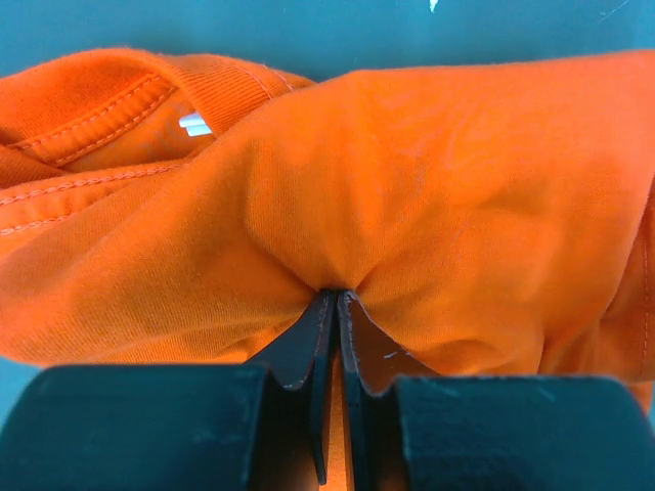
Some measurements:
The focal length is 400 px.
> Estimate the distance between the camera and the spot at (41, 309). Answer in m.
0.096
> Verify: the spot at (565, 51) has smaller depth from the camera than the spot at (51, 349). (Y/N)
N
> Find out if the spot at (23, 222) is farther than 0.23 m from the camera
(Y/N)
N
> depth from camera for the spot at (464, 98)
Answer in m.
0.122
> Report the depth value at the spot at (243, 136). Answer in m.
0.111
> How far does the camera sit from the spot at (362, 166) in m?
0.120
